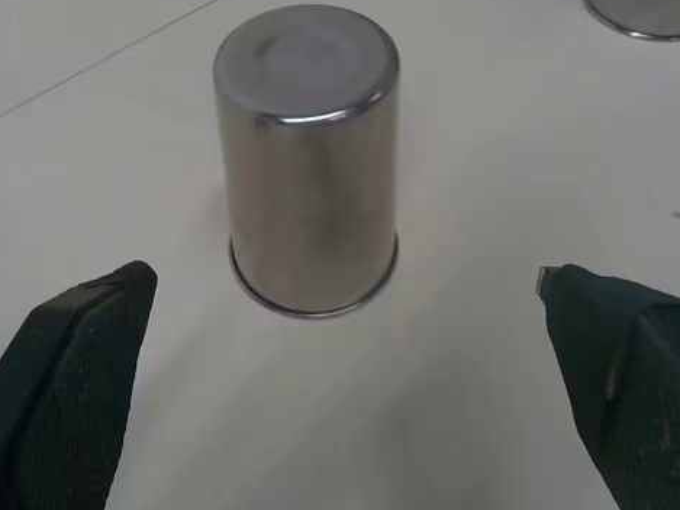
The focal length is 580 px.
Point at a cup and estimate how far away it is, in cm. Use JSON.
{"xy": [308, 162], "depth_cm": 14.1}
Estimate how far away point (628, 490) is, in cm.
7.4
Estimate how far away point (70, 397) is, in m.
0.068
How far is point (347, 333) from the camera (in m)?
0.188
